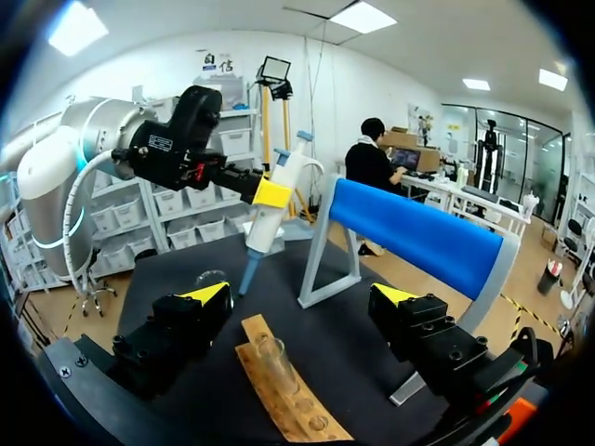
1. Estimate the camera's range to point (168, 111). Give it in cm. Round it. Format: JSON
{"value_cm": 123}
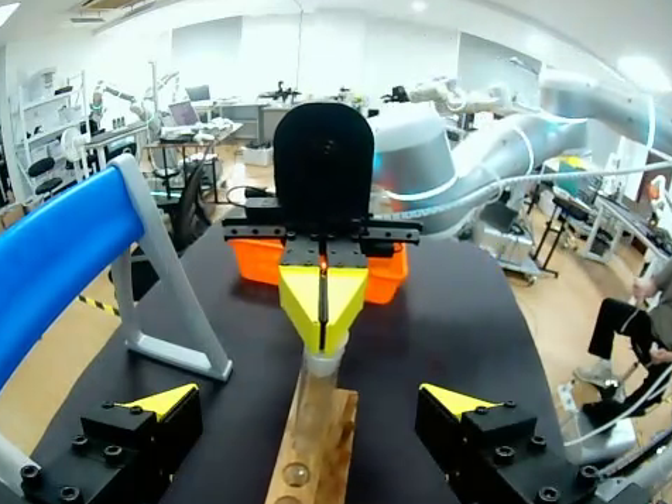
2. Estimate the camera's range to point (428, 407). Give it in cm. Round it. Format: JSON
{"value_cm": 9}
